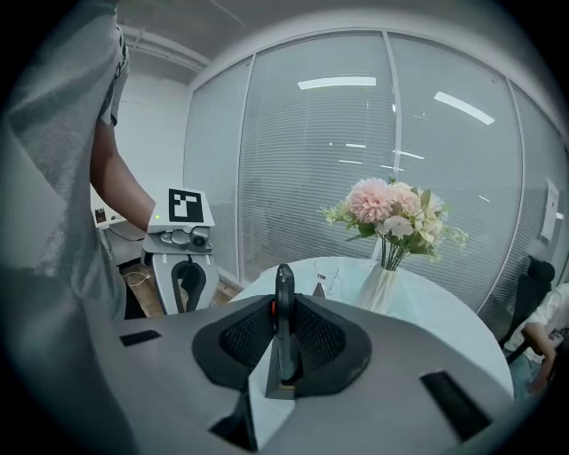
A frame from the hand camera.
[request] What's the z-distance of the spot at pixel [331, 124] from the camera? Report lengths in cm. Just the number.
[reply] 67.2
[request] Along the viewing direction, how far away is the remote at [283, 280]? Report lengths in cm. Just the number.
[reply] 9.7
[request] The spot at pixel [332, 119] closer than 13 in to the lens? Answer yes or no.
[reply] no
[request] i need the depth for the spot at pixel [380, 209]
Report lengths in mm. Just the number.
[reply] 135
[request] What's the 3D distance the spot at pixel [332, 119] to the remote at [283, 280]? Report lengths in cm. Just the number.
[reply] 95.0
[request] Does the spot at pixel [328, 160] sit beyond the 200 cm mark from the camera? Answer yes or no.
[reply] no
